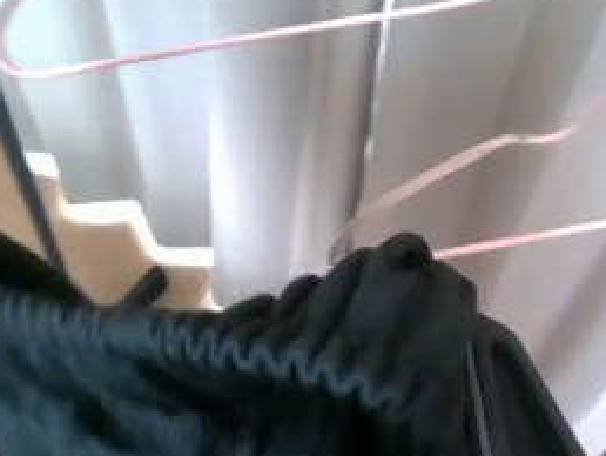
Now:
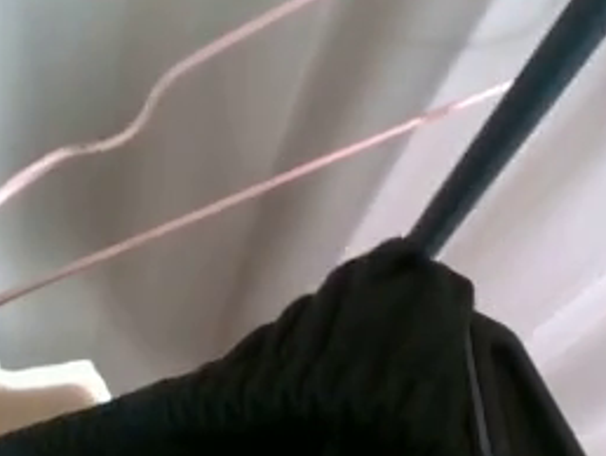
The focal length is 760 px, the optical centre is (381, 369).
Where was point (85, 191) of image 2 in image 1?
[444, 211]
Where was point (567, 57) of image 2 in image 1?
out of view
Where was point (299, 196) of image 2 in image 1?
out of view
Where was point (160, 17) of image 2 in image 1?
[551, 57]
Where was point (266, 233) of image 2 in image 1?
out of view
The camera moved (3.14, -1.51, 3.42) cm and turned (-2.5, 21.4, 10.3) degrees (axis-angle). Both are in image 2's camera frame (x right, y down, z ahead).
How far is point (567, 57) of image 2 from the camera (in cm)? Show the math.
Match in image 1: out of view, so can't triangulate
Depth by eye ≈ 27.7 cm
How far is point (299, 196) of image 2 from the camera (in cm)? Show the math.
Match in image 1: out of view, so can't triangulate
Depth by eye ≈ 80.1 cm
